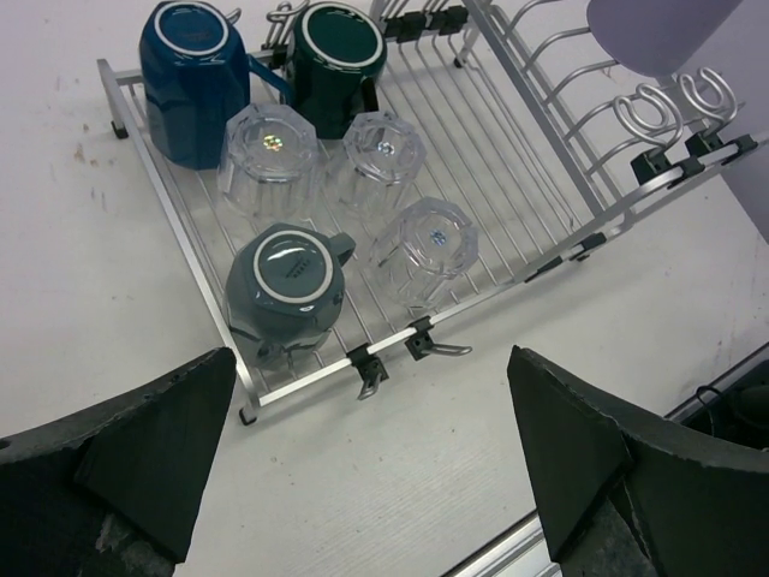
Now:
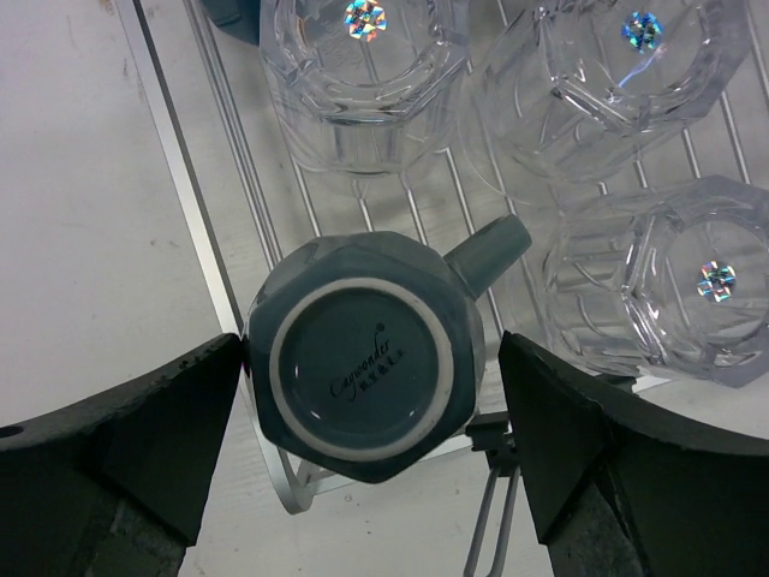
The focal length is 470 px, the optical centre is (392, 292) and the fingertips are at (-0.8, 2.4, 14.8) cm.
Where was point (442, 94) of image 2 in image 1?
[310, 172]
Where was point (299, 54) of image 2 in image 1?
[246, 154]
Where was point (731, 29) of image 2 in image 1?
[418, 146]
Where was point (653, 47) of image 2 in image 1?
[393, 153]
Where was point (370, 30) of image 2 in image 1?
[276, 147]
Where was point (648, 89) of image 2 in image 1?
[393, 167]
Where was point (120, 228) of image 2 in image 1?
[88, 291]
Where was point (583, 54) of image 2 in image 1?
[365, 156]
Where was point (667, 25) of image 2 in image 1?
[395, 146]
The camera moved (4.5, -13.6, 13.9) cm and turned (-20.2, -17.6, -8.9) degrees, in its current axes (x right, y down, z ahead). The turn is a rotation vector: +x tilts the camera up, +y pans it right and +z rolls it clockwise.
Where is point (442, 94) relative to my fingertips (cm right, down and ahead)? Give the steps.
In image 1: (310, 172)
Lens distortion: small
Without the rotation = (310, 172) rotated by (20.2, 17.6, 8.9) degrees = (493, -34)
Parallax in y = -34 - 94 = -128 px
Pixels from centre = -34 - 292 = -326 px
Depth = (focal length · move down - pixels from centre · move ahead) / parallax = (470 · (-13.6) - (-326) · 13.9) / (-128) = (-6392 - (-4531.4)) / (-128) = -1860.6 / (-128) = 14.5 cm
Right of the camera = (x - centre x) · depth / focal length = (442 - 392) · 14.5 / 470 = 1.5 cm
Down from the camera = (y - centre y) · depth / focal length = (94 - 292) · 14.5 / 470 = -6.1 cm
Offset = (right, down, depth) - fingertips = (1.5, -6.1, 14.5) - (-0.8, 2.4, 14.8) = (2.3, -8.5, -0.3) cm
Between the fingers? no
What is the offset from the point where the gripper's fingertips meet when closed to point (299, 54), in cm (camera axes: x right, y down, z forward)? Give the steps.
In image 1: (246, 154)
Lens distortion: small
Without the rotation = (246, 154) rotated by (20.2, 17.6, 8.9) degrees = (423, -59)
Parallax in x = 423 - 299 = 124 px
Pixels from centre = 423 - 392 = 31 px
Depth = (focal length · move right - pixels from centre · move ahead) / parallax = (470 · 4.5 - 31 · 13.9) / 124 = (2115 - 430.9) / 124 = 1684.1 / 124 = 13.6 cm
Right of the camera = (x - centre x) · depth / focal length = (299 - 392) · 13.6 / 470 = -2.7 cm
Down from the camera = (y - centre y) · depth / focal length = (54 - 292) · 13.6 / 470 = -6.9 cm
Offset = (right, down, depth) - fingertips = (-2.7, -6.9, 13.6) - (-0.8, 2.4, 14.8) = (-1.9, -9.3, -1.2) cm
Between the fingers? no
